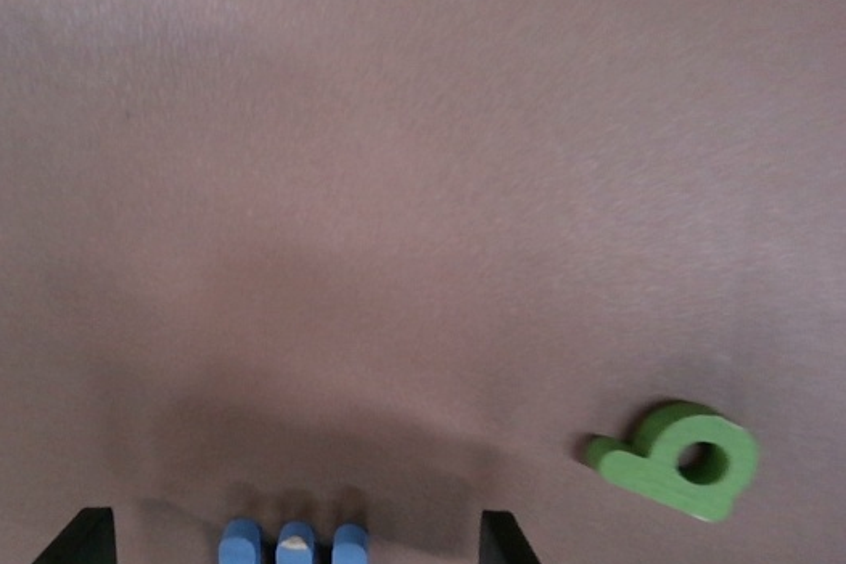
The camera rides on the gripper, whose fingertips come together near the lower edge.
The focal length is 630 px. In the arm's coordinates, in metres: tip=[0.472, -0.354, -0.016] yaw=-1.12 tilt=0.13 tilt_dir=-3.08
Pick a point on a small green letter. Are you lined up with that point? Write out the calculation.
Small green letter: at (705, 487)
Going straight down, the gripper lands at: (297, 546)
Error right in the image ~ 0.094 m
Error up in the image ~ 0.025 m
Image right, in the arm's axes = (cos(yaw), sin(yaw)) = (cos(-1.12), sin(-1.12)) = (0.436, -0.900)
Image up, in the arm's axes = (-sin(yaw), cos(yaw)) = (0.900, 0.436)
Move = error right * image right + error up * image up = 0.094 * (0.436, -0.900) + 0.025 * (0.900, 0.436) = (0.063, -0.074) m
New position = tip + move = (0.472, -0.354) + (0.063, -0.074) = (0.535, -0.428) m
Distance to move = sqrt(0.063**2 + (-0.074)**2) = 0.097 m
Lined up (within 0.02 m)? 0.097 >= 0.02, so no
